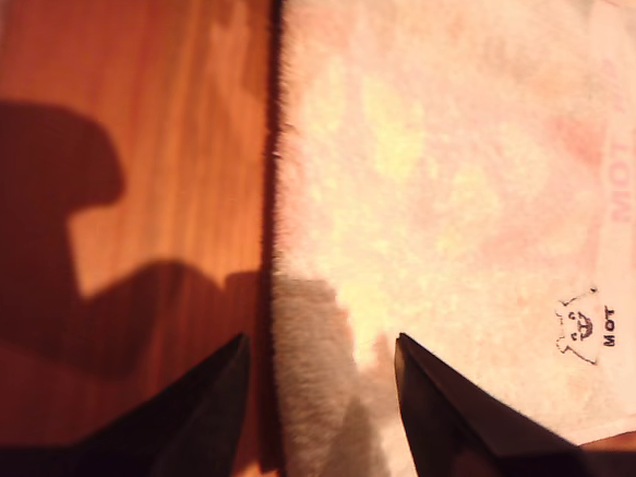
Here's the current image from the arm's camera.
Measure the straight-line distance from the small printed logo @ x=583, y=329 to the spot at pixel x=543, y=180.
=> 7.5 cm
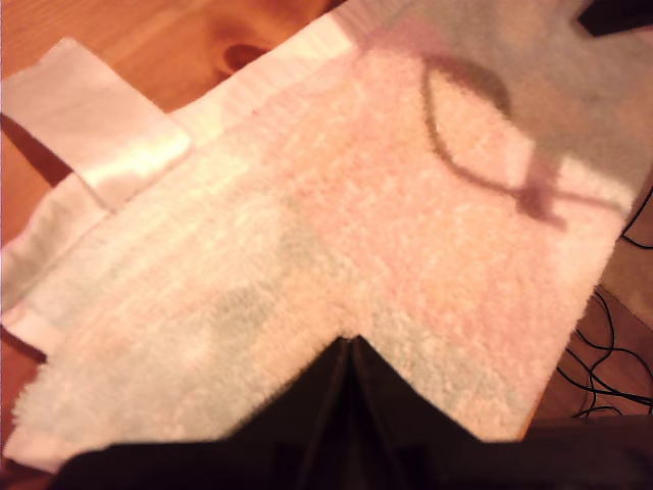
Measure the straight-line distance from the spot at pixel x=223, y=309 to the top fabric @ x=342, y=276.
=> 3.6 cm
